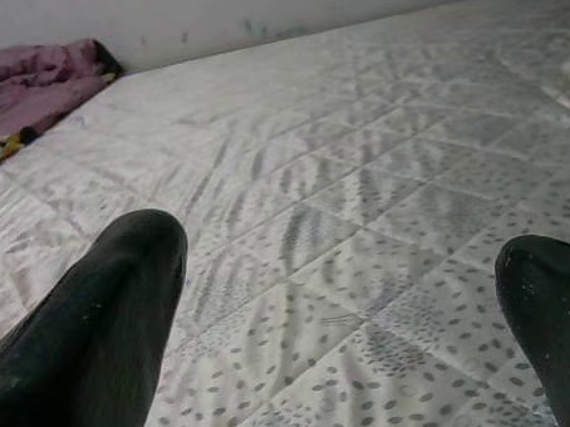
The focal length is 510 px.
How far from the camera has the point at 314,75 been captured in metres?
1.009

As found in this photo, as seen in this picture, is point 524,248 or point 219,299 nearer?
point 524,248

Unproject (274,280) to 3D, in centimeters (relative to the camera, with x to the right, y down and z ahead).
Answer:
(-0.9, 6.1, 46.1)

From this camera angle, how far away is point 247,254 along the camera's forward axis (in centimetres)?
51.0

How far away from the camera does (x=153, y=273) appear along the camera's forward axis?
87mm

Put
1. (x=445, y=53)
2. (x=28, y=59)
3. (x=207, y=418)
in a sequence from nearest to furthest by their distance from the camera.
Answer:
(x=207, y=418) → (x=445, y=53) → (x=28, y=59)

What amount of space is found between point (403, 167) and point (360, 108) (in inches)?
9.09

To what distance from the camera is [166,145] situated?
0.862m

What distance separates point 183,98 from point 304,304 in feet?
2.569

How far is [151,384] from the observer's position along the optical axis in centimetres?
9.0

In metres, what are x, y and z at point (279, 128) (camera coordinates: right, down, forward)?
(-0.008, -0.131, 0.793)

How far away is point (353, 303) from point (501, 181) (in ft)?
0.731

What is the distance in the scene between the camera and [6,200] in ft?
2.751

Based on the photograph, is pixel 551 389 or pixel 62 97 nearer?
pixel 551 389

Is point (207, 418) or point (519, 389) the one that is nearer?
point (519, 389)

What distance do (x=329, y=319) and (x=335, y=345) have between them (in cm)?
3.0

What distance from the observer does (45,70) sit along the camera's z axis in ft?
4.703

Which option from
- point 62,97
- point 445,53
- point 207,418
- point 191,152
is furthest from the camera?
point 62,97

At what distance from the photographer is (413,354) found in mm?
346

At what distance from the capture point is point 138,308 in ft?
0.262

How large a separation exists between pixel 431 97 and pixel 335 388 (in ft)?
1.781

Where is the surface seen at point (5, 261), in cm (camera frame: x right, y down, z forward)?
(-34.0, 5.9, 64.1)

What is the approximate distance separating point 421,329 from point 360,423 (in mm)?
87
